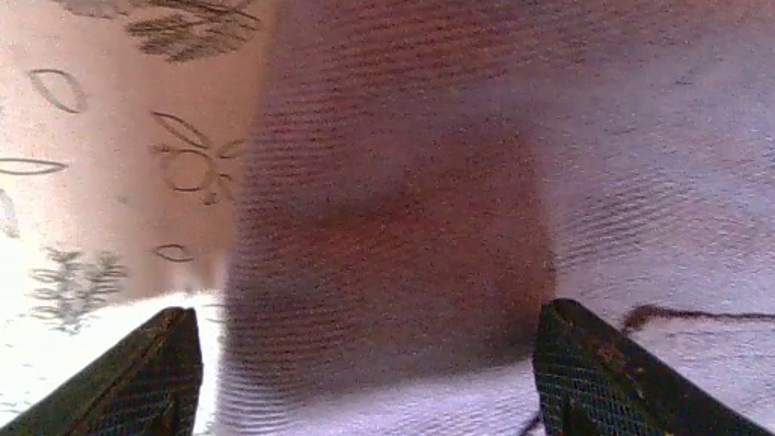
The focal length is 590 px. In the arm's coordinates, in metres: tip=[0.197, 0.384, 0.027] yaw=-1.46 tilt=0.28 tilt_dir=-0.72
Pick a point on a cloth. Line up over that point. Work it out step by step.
Cloth: pixel (552, 79)
Going straight down, the gripper lands at: (370, 333)
Error right in the image ≈ 0.026 m
Error up in the image ≈ 0.041 m
Image right, in the arm's axes = (cos(yaw), sin(yaw)) = (cos(-1.46), sin(-1.46)) = (0.111, -0.994)
Image up, in the arm's axes = (-sin(yaw), cos(yaw)) = (0.994, 0.111)
Move = error right * image right + error up * image up = 0.026 * (0.111, -0.994) + 0.041 * (0.994, 0.111) = (0.044, -0.021) m
New position = tip + move = (0.197, 0.384) + (0.044, -0.021) = (0.241, 0.363) m
Length of the move = sqrt(0.044^2 + (-0.021)^2) = 0.049 m
Lined up before moving (within 0.02 m)? 0.049 >= 0.02, so no
